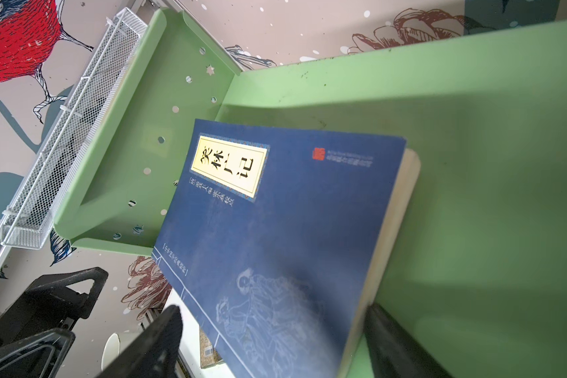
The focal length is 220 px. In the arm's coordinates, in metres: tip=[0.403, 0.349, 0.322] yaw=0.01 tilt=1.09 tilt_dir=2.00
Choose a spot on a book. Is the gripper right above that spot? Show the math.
Book: at (282, 223)
Where the gripper would land: (289, 315)
Error right in the picture: about 0.000 m
Error up in the picture: about 0.041 m
Picture right, in the arm's axes = (cos(yaw), sin(yaw)) = (cos(0.01), sin(0.01)) = (1.000, 0.010)
Picture up, in the arm's axes = (-sin(yaw), cos(yaw)) = (-0.010, 1.000)
Move = error right * picture right + error up * picture up = 0.000 * (1.000, 0.010) + 0.041 * (-0.010, 1.000) = (0.000, 0.041) m
New position = tip + move = (0.403, 0.349) + (0.000, 0.041) = (0.403, 0.390) m
Distance to move = sqrt(0.000^2 + 0.041^2) = 0.041 m
Lined up (within 0.02 m)? 0.041 >= 0.02, so no
